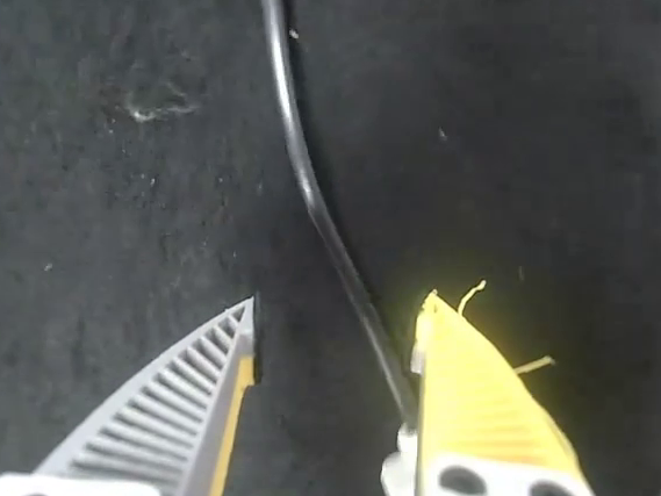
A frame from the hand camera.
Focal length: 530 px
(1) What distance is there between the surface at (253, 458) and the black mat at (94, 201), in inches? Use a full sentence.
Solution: The surface at (253, 458) and the black mat at (94, 201) sit about 3.1 in from each other.
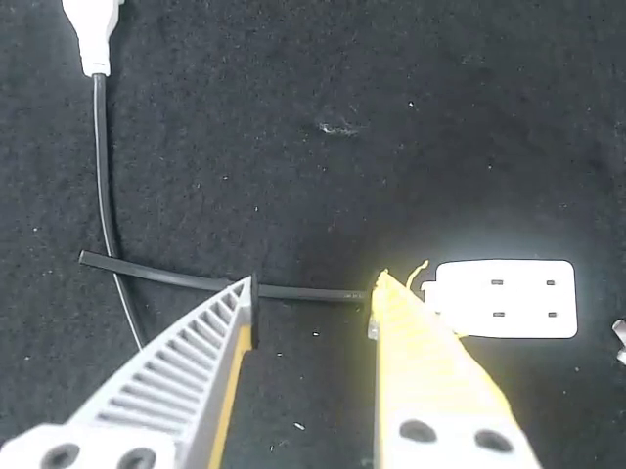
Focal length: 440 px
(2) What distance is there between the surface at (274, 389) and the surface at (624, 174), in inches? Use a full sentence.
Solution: The surface at (274, 389) and the surface at (624, 174) sit about 7.0 in from each other.
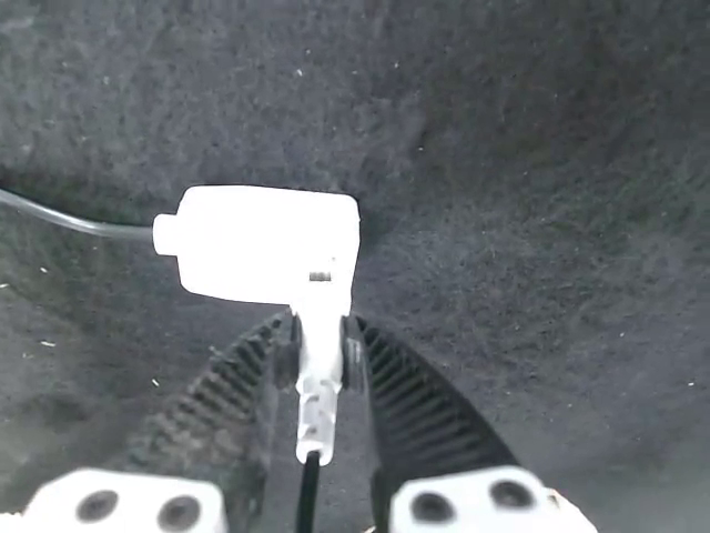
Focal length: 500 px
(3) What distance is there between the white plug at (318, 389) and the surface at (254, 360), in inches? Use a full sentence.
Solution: The white plug at (318, 389) and the surface at (254, 360) sit about 0.7 in from each other.
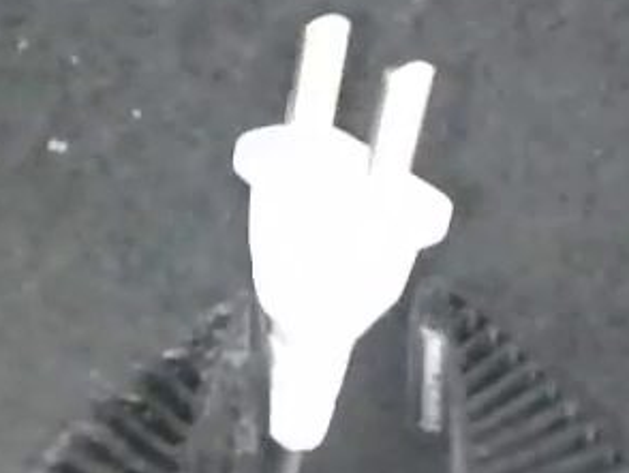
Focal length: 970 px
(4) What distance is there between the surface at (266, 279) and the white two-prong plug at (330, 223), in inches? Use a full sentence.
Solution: The surface at (266, 279) and the white two-prong plug at (330, 223) sit about 0.4 in from each other.
